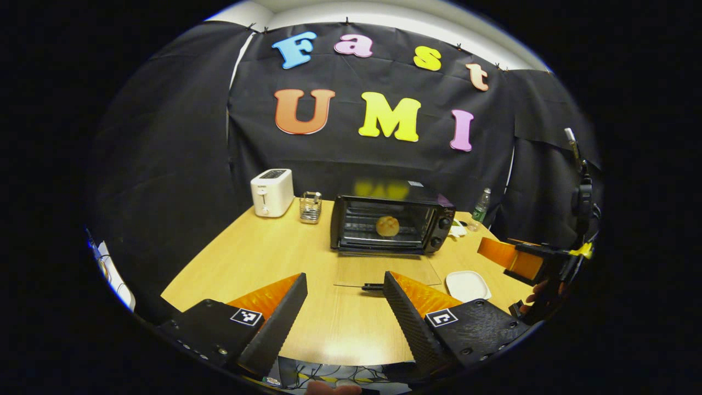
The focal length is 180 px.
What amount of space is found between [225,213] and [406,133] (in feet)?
3.53

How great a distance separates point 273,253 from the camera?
0.43m

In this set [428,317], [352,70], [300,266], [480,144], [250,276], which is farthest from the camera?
[480,144]

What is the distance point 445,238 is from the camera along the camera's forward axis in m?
0.44

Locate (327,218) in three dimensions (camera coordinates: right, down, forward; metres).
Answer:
(-0.086, 0.073, 0.663)

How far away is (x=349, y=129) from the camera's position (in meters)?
0.82

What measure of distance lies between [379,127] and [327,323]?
3.050ft

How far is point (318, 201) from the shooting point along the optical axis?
0.61m

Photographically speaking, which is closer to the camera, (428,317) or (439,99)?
(428,317)

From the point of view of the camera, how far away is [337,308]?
297 mm

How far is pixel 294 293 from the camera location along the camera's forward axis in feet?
0.35

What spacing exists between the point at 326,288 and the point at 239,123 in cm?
89.0

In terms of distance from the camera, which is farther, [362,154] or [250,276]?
[362,154]

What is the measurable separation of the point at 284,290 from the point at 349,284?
302 mm

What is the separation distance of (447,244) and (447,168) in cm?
56.4

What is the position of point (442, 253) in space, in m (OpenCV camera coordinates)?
(0.298, 0.191, 0.483)

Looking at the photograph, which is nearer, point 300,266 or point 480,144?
point 300,266

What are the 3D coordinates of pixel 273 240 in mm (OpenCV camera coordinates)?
(-234, 137, 491)

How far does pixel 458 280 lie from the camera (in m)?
0.36

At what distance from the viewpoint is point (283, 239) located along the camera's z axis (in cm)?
50.4

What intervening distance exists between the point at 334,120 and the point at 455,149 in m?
0.70

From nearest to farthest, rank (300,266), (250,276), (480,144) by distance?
(250,276) < (300,266) < (480,144)

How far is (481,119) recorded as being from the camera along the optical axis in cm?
71.9
